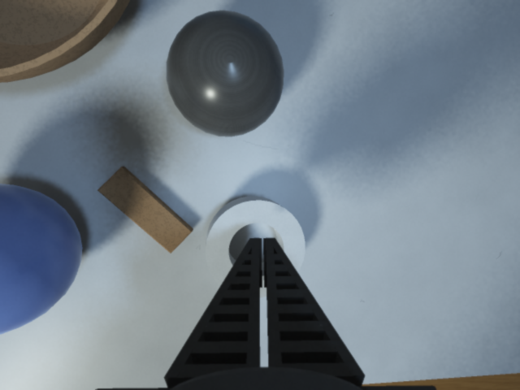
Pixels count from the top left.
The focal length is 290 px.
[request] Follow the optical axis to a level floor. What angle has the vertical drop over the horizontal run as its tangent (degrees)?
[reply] 78
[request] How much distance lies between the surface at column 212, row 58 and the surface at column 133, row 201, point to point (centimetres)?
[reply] 9
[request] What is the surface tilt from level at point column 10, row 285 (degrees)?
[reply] 37
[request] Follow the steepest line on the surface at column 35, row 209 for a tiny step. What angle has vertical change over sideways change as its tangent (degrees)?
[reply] 77
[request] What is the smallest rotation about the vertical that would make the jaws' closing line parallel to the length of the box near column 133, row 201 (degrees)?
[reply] 46
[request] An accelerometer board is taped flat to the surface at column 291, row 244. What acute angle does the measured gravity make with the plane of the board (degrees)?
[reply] 90
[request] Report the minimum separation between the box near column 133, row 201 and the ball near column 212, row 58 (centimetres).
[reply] 5
